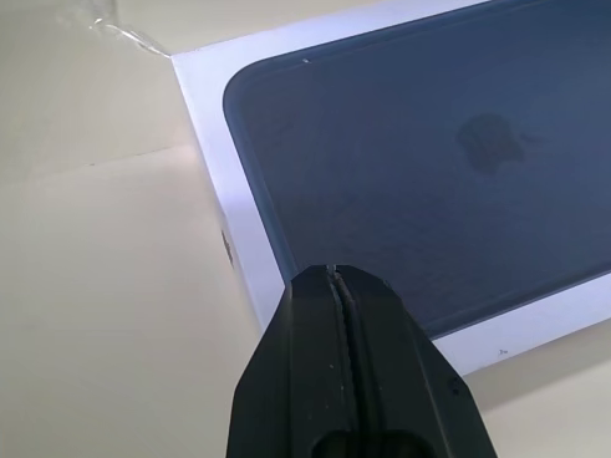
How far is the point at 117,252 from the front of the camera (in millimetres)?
133

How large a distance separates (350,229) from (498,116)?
48 millimetres

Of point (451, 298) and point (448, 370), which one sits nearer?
point (448, 370)

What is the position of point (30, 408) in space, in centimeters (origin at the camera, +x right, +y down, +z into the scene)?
(-6.8, 4.5, 11.7)

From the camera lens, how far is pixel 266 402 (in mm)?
62

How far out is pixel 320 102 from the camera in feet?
0.394

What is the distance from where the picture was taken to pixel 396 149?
0.120 meters

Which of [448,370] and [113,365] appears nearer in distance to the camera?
[448,370]

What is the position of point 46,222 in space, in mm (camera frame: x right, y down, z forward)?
(-73, -2, 136)

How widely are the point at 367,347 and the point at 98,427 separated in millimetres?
83

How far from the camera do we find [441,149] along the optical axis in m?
0.121

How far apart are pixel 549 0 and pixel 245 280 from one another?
114 millimetres

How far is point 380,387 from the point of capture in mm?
62

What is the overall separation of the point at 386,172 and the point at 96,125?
0.089 metres

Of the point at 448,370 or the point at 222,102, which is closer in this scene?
the point at 448,370

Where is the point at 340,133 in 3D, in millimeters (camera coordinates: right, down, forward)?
(8, -23, 119)

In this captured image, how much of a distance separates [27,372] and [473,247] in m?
0.114

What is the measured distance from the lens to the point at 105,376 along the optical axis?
0.121 meters

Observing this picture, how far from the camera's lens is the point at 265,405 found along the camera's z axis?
0.061 metres

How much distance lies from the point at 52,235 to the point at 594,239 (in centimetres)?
14.0

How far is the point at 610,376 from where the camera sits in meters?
0.124
